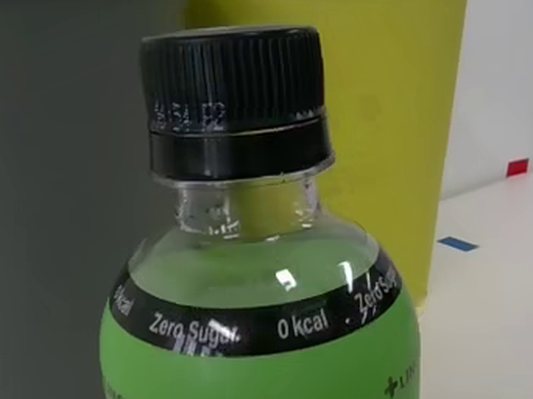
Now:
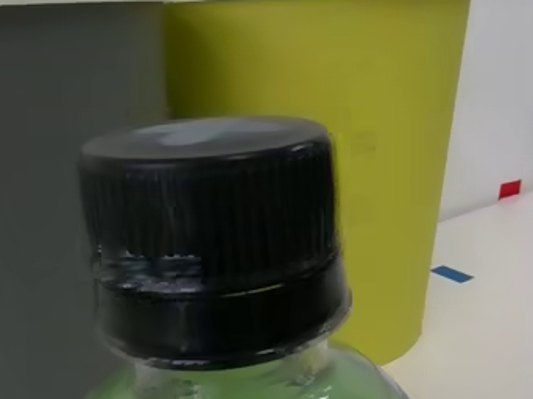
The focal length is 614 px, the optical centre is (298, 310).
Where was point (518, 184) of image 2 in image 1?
[525, 163]
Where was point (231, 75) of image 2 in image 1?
hidden
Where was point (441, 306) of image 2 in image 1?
[446, 271]
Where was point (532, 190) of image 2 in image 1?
out of view
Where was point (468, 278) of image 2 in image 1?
[473, 247]
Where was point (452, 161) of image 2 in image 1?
[460, 138]
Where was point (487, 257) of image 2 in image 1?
[491, 229]
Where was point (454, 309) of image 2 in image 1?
[458, 273]
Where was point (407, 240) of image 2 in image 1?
[411, 201]
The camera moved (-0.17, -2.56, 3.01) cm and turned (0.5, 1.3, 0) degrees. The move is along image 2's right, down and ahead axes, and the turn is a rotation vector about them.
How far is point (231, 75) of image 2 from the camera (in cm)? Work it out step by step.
In image 1: hidden, so can't triangulate
Depth ≈ 31.4 cm
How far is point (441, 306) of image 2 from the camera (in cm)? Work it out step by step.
In image 1: (446, 271)
Lens distortion: small
Without the rotation = (446, 271) rotated by (-0.5, -1.3, 0) degrees = (431, 277)
Parallax in y = 277 - 306 = -29 px
Pixels from centre = 277 - 310 = -33 px
Depth = (focal length * move down - pixels from centre * move ahead) / parallax = (614 * (-2.56) - (-33) * 3.01) / (-29) = (-1571.84 - (-99.33)) / (-29) = -1472.51 / (-29) = 50.8 cm
